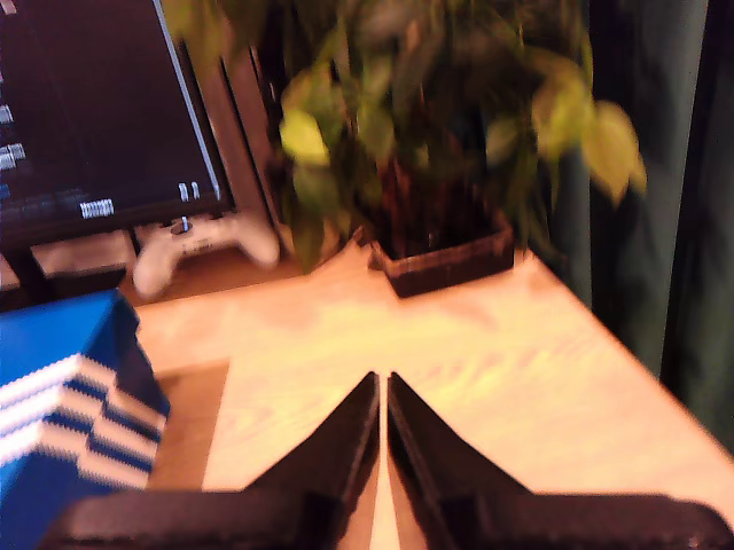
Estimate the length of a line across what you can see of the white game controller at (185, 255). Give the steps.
True size ≈ 15.3 cm
Edges: (134, 268), (273, 233)
Size in the image = sqrt((273 - 134)^2 + (268 - 233)^2) = 143 px
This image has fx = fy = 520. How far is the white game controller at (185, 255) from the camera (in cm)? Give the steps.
Distance = focal length * true size / size in the image = 520 * 15.3 / 143 = 55.6 cm
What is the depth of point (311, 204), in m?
0.452
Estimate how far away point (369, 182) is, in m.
0.464
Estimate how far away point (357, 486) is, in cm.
8.9
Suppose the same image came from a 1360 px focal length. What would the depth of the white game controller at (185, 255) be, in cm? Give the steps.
Distance = focal length * true size / size in the image = 1360 * 15.3 / 143 = 145.5 cm
